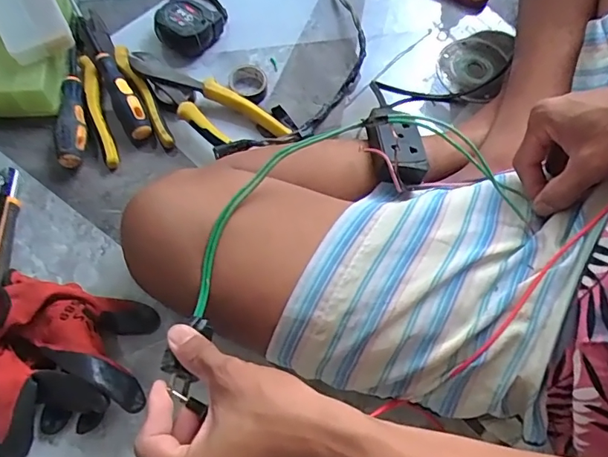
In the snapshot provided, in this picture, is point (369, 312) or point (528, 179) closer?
point (369, 312)

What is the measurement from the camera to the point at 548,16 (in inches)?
18.76

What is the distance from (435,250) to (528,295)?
7.1cm

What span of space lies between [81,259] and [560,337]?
1.415 ft

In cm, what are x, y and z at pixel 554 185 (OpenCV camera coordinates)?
(18.9, -3.2, 36.7)

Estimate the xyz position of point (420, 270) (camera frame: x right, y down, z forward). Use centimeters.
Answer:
(8.6, 3.1, 35.9)

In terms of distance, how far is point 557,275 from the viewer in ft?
1.139

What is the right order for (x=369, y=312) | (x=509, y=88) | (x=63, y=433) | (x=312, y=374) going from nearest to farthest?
(x=369, y=312), (x=312, y=374), (x=63, y=433), (x=509, y=88)

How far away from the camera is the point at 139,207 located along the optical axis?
14.71 inches

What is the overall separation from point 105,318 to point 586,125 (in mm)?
436

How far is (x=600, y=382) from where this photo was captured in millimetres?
326

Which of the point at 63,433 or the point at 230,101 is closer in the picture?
the point at 63,433

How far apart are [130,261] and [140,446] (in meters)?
0.147

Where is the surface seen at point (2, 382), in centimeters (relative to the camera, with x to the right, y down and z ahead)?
(-24.5, 12.5, 39.5)

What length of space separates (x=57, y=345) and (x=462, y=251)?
347 millimetres

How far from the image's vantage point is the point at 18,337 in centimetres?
43.2

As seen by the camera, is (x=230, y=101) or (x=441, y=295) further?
(x=230, y=101)

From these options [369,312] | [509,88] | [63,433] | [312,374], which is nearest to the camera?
[369,312]

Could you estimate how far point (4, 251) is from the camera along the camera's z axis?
0.465 m

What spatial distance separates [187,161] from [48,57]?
0.583 ft

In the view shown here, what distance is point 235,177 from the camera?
15.44 inches

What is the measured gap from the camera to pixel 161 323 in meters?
0.469

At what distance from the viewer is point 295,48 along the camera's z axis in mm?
594
